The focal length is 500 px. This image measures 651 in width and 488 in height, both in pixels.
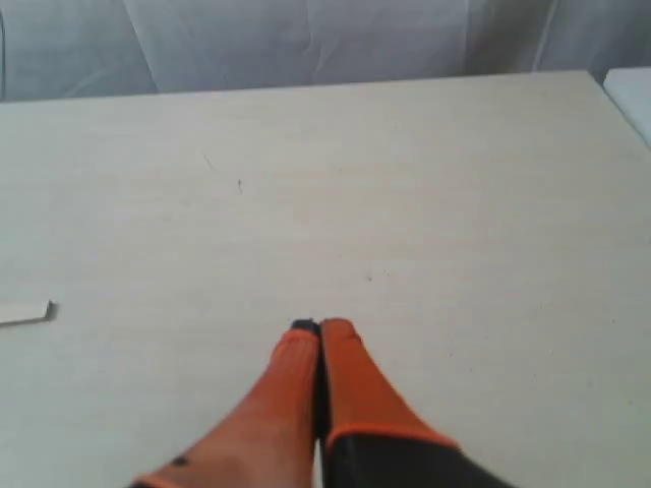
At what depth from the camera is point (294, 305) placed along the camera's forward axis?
0.42 m

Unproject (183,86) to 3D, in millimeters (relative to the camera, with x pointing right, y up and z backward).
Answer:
(-213, 207, -764)

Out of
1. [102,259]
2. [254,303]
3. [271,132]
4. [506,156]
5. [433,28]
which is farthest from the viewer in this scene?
[433,28]

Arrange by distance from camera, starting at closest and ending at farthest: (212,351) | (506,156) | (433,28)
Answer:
1. (212,351)
2. (506,156)
3. (433,28)

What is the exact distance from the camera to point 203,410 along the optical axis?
0.36 meters

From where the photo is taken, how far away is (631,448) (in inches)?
13.19

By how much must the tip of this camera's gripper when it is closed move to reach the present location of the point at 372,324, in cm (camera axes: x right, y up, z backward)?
(4.0, -5.0, -28.3)

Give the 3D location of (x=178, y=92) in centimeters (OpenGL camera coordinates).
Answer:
(-22.3, 20.1, -77.1)

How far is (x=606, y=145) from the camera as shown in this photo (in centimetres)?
53.4

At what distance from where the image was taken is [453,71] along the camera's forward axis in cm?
73.4

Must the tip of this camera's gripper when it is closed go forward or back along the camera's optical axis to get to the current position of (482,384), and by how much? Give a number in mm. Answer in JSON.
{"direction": "forward", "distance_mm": 247}

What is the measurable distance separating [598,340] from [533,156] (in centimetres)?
21.3

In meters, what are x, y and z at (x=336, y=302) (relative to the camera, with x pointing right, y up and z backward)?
(0.010, -0.066, -0.419)

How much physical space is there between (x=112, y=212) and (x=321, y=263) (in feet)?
0.72

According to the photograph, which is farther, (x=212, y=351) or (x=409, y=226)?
(x=409, y=226)

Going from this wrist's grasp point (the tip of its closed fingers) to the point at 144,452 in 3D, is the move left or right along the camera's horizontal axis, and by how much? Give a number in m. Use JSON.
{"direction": "left", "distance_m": 0.122}

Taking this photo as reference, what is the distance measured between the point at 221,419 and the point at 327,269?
14.9 cm

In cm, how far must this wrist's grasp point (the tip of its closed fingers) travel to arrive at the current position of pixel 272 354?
28.2

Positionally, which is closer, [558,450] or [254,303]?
[558,450]

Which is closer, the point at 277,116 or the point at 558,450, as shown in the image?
the point at 558,450

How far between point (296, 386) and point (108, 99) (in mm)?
637

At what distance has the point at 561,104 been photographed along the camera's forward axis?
586 millimetres

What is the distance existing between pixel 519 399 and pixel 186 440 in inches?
9.28

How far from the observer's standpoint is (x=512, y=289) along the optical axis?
1.378 feet

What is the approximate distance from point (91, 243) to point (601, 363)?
17.48 inches

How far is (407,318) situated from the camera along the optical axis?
406 millimetres

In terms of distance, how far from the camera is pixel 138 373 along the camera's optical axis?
0.39m
